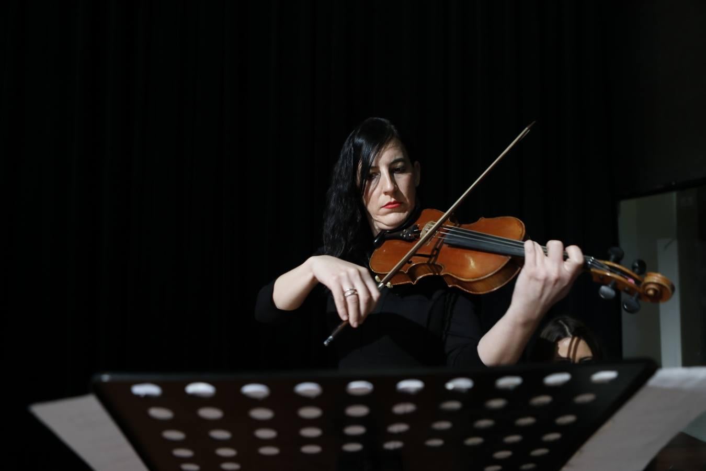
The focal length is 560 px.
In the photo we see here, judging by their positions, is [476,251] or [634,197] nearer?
[476,251]

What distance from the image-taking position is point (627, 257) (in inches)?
88.1

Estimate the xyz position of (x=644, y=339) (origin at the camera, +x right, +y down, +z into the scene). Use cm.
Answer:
(113, 40, 218)

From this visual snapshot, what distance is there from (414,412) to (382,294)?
617 mm

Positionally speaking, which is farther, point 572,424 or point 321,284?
point 321,284

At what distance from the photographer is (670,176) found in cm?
221

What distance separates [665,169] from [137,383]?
2282 mm

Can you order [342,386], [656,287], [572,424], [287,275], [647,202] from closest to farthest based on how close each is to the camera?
[342,386], [572,424], [656,287], [287,275], [647,202]

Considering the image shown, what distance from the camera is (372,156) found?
1.22m

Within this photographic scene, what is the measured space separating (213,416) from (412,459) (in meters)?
0.23

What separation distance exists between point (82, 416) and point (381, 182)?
81 cm

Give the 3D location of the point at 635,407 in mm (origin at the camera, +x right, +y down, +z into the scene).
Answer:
(293, 178, 585)

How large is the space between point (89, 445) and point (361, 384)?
28 cm

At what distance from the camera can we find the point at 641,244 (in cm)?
223

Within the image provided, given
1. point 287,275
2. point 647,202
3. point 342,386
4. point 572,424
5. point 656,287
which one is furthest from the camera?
point 647,202

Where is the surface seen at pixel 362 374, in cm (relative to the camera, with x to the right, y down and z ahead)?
(1, 12, 49)

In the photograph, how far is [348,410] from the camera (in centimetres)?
54

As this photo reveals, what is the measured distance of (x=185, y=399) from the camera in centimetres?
52

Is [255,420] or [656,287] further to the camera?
[656,287]

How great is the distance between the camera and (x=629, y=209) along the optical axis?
2.30m

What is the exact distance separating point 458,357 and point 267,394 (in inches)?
23.7

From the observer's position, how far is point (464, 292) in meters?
1.13

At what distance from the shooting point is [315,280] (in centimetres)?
100
